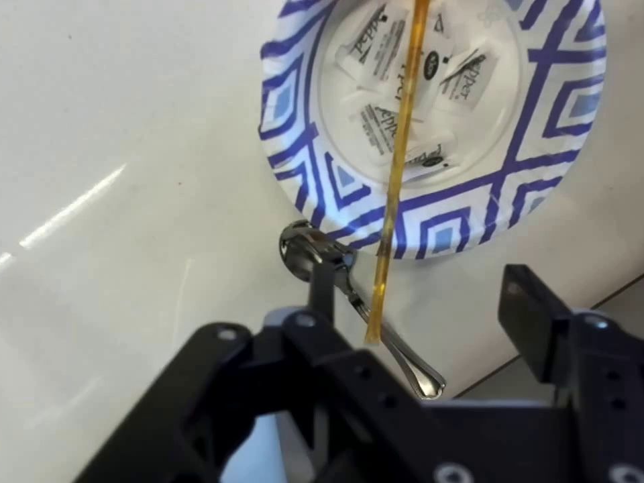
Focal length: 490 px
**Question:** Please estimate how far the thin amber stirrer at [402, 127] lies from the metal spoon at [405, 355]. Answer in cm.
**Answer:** 14.6 centimetres

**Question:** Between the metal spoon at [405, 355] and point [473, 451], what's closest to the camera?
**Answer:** point [473, 451]

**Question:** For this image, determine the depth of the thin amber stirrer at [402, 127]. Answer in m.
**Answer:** 0.241 metres

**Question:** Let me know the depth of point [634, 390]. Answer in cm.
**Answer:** 9.0 centimetres

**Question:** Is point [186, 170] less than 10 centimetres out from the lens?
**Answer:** no

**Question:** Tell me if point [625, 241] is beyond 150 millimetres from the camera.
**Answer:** yes

